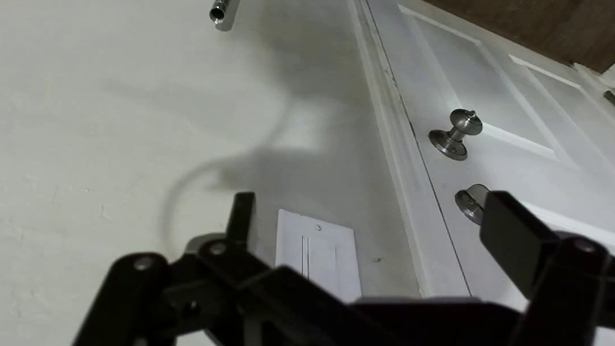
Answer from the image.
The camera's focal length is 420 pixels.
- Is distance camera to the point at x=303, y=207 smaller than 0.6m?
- Yes
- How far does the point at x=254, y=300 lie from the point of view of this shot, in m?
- Roughly 0.091m.
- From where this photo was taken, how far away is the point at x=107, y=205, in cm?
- I'd say 33.5cm.
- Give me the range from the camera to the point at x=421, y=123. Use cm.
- 70.7cm.
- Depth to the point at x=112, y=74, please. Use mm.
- About 461mm.
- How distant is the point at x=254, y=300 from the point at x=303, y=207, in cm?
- It's about 33.7cm.
